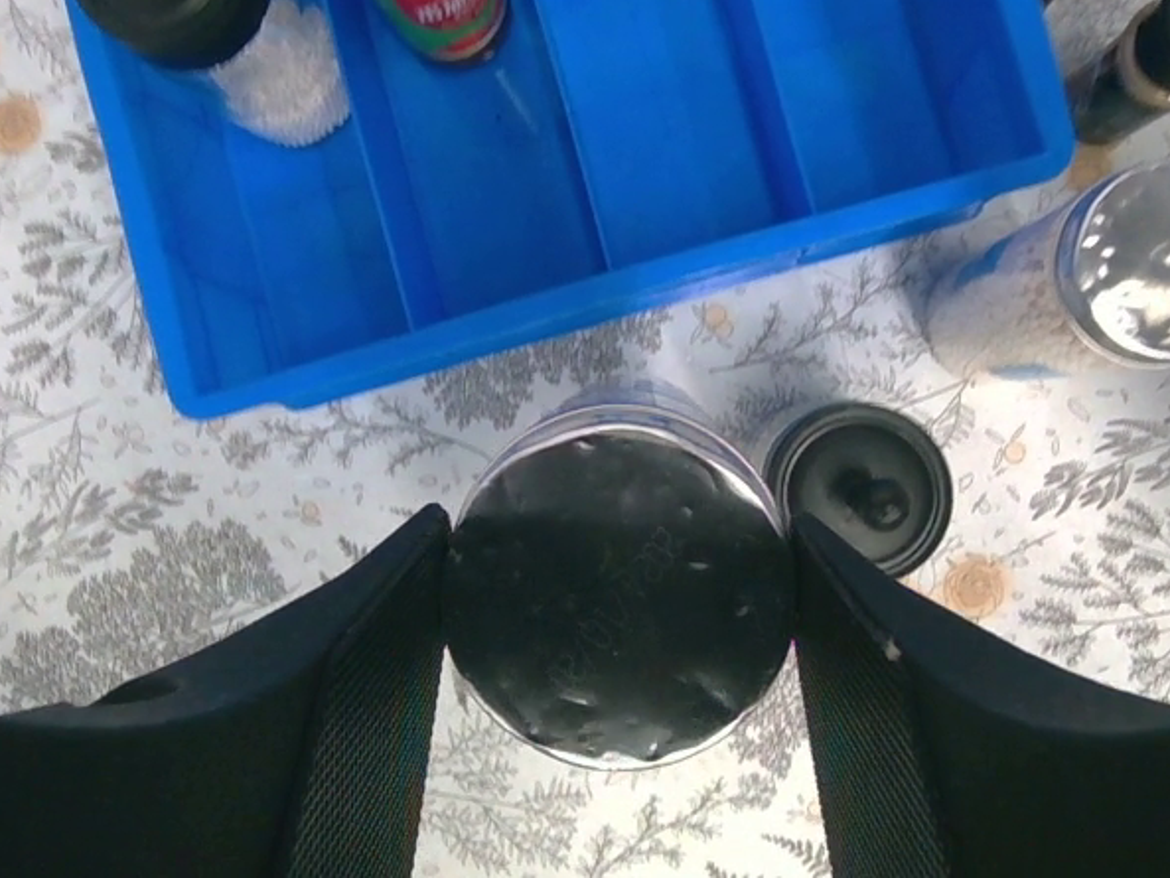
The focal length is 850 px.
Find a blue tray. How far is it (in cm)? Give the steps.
Pixel: (586, 306)
Endpoints: (113, 182), (1062, 81)
Size in the image = sqrt((1062 - 113)^2 + (182 - 81)^2) = 954 px
Physical size: about 35.5 cm
Distance from the camera = focal length * physical size / size in the image = 850 * 35.5 / 954 = 31.6 cm
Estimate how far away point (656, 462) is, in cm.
12.9
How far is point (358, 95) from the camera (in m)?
0.350
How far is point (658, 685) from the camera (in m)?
0.130
